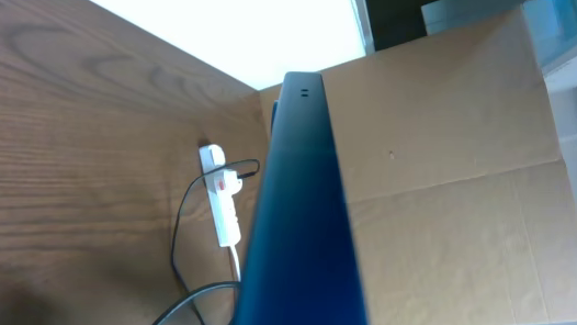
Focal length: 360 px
Of the pair point (69,271) and point (515,279), the one farther out is point (515,279).
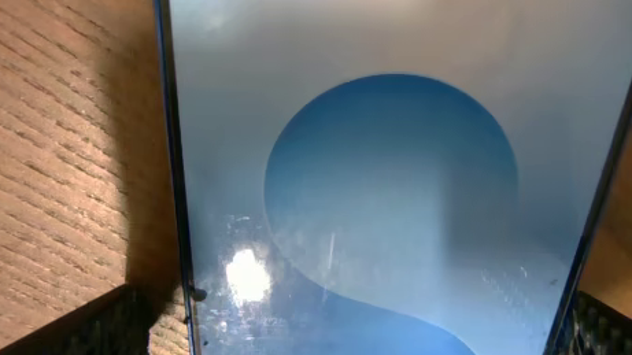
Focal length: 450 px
Of the pair point (365,104) and point (4,215), the one farther out is point (4,215).
